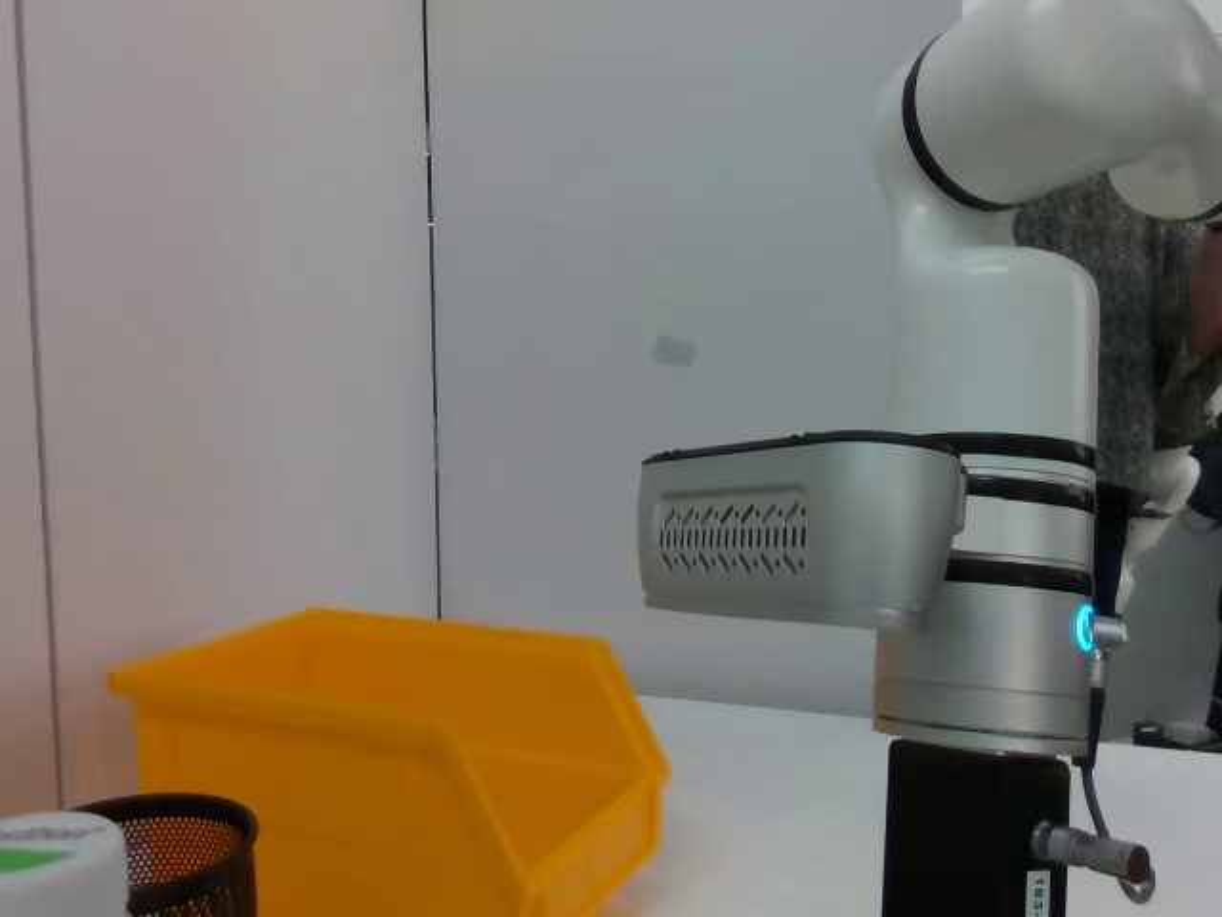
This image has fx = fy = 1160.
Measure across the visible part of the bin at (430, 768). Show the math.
True size ~ 23.8 cm
Opposite edges: (140, 764), (665, 764)
Size in pixels = 665 - 140 = 525 px
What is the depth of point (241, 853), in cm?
37.6
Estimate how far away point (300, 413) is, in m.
0.770
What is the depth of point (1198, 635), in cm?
200.5
